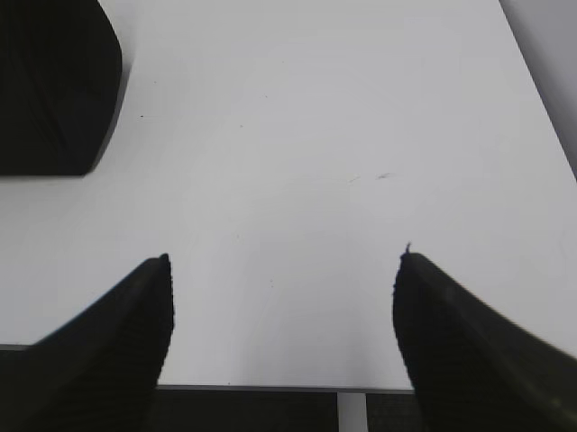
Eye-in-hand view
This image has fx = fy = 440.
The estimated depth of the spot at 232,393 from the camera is 0.320 m.
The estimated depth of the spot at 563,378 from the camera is 0.066 m.
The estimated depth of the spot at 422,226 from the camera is 0.371 m.
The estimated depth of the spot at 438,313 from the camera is 0.092 m.
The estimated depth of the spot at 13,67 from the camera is 0.310 m.
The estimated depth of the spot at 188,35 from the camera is 0.486 m.
